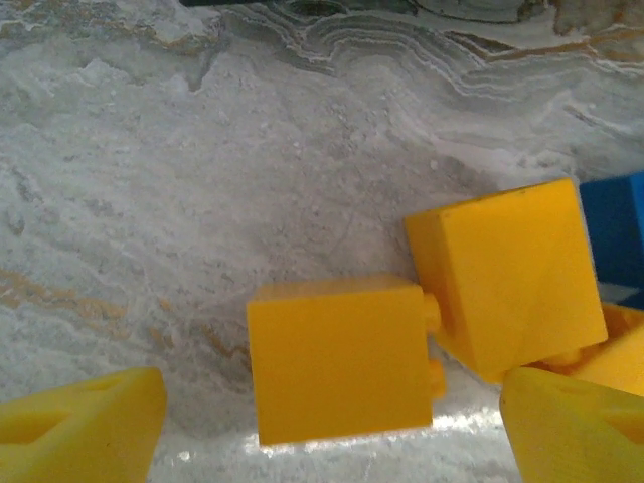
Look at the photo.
Q1. Please say which is farther from the gripper's fingertips: the yellow lego at column 343, row 367 or the adjacent blue brick at column 614, row 200.
A1. adjacent blue brick

Q2. What lateral direction should the gripper take to approach the yellow brick at column 504, row 262?
A2. right

Q3. In the photo, which way is away from the yellow brick at column 504, row 262 for the gripper, vertically speaking?
A3. down

